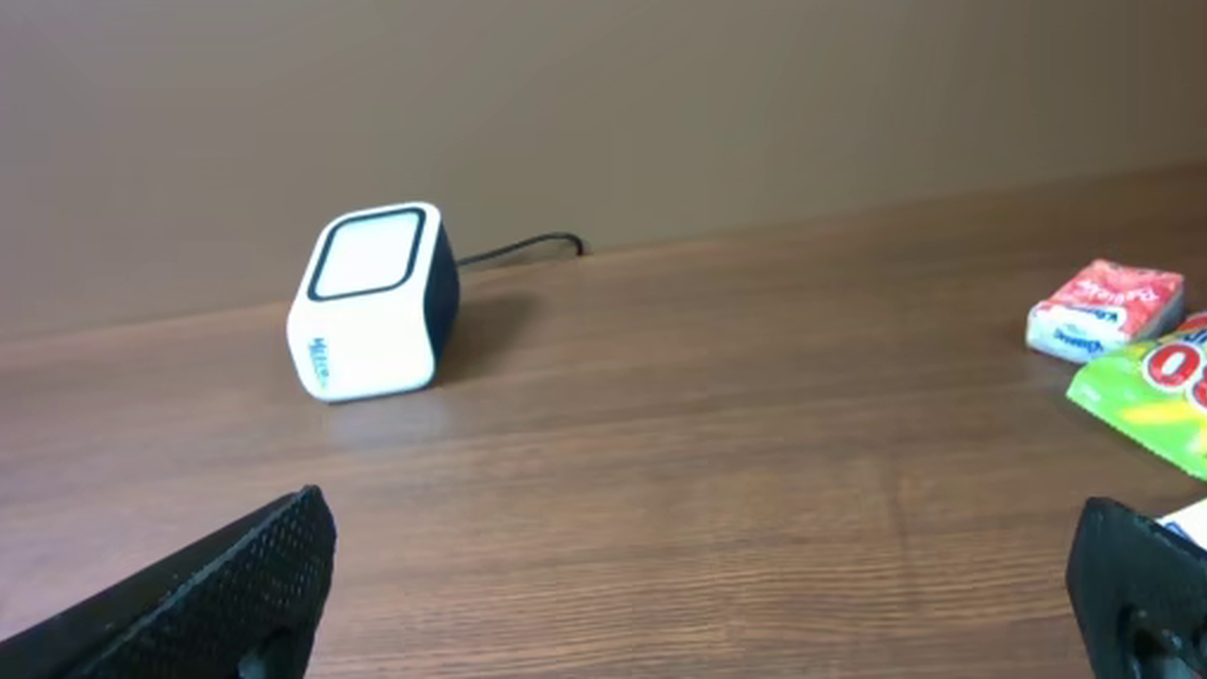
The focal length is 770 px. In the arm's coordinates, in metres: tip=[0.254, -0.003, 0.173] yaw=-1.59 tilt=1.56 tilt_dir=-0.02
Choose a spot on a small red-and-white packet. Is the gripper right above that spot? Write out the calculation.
Small red-and-white packet: pixel (1120, 304)
Where the gripper would land: below the image
Error right in the image ~ 0.202 m
Error up in the image ~ 0.289 m
Image right, in the arm's axes = (cos(yaw), sin(yaw)) = (cos(-1.59), sin(-1.59)) = (-0.019, -1.000)
Image up, in the arm's axes = (-sin(yaw), cos(yaw)) = (1.000, -0.019)
Move = error right * image right + error up * image up = 0.202 * (-0.019, -1.000) + 0.289 * (1.000, -0.019) = (0.285, -0.207) m
Target = tip + move = (0.254, -0.003) + (0.285, -0.207) = (0.539, -0.210) m
Distance to move = sqrt(0.285**2 + (-0.207)**2) = 0.352 m
Lined up (within 0.02 m)? 0.352 >= 0.02, so no
